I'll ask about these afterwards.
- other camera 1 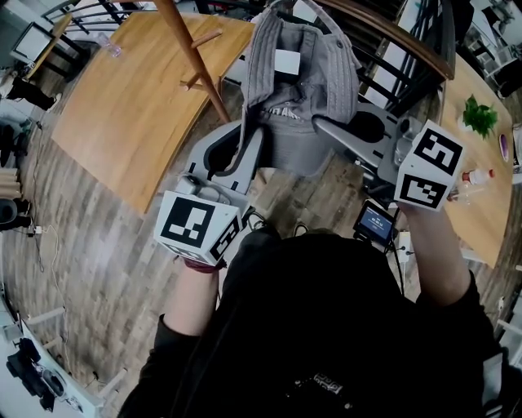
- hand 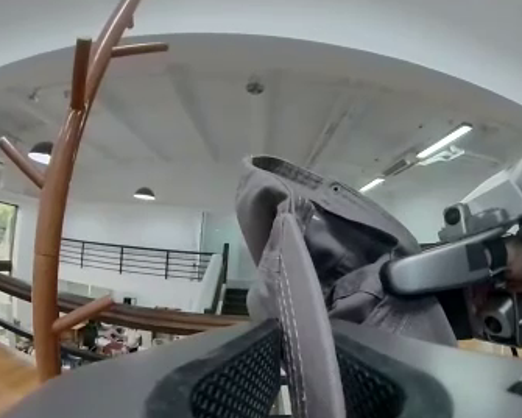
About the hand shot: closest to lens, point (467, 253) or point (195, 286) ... Point (467, 253).
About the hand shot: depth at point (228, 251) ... 6.06 meters.
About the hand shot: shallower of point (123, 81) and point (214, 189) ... Point (123, 81).
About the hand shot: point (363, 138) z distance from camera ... 3.56 meters.
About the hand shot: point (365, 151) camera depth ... 3.98 meters.
